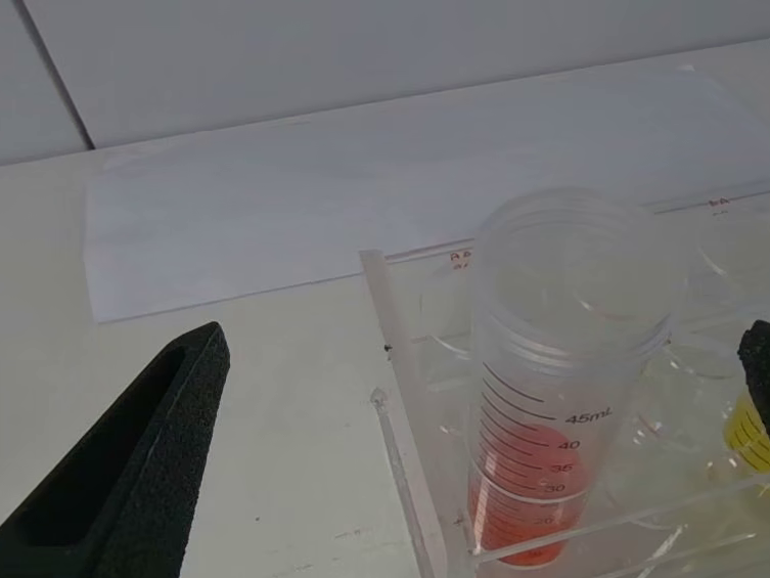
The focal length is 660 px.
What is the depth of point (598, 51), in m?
0.35
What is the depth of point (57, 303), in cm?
25.6
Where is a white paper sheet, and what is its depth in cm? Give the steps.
Location: (239, 211)
Endpoints: (85, 240), (746, 111)
Apparent size = sqrt((746 - 85)**2 + (240 - 111)**2) = 673 px
Actual size ~ 31.0 cm
Distance = focal length * actual size / apparent size = 660 * 31.0 / 673 = 30.4 cm
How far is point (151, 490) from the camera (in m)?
0.09
